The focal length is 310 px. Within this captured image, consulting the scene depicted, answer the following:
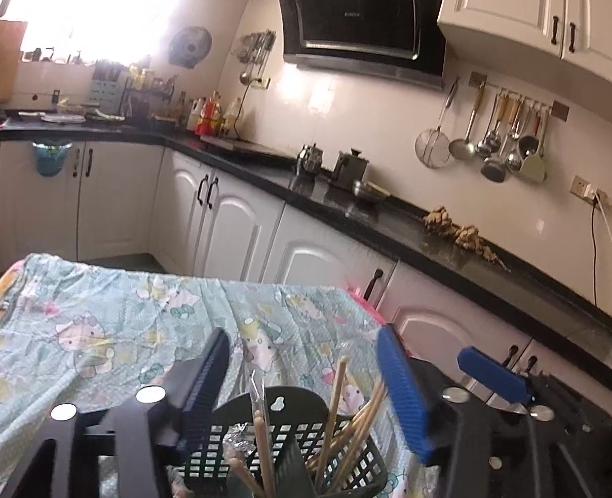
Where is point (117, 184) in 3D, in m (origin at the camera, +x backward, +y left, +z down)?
(-1.236, 0.869, -0.307)

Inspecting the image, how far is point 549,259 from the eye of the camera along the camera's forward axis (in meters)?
0.920

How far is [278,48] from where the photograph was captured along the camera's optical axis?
1.606 metres

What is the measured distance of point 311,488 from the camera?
190 millimetres

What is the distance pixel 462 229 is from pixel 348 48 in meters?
0.954

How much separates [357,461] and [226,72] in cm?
220.6

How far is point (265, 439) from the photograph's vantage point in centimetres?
16.1

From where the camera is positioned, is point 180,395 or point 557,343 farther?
point 557,343

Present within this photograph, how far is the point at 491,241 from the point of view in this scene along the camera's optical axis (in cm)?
106.3

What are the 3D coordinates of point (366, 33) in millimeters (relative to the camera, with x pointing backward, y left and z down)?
(-1121, -268, -947)

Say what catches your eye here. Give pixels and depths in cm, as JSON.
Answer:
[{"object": "cloth", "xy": [107, 323], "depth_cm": 39.8}]

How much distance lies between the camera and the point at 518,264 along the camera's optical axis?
979 millimetres

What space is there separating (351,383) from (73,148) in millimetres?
1326

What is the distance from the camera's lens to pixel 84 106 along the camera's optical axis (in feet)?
4.099

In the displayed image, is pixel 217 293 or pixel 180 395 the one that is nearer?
pixel 180 395

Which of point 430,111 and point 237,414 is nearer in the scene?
point 237,414

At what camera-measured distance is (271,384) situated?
0.412 meters

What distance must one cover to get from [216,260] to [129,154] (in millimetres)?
657
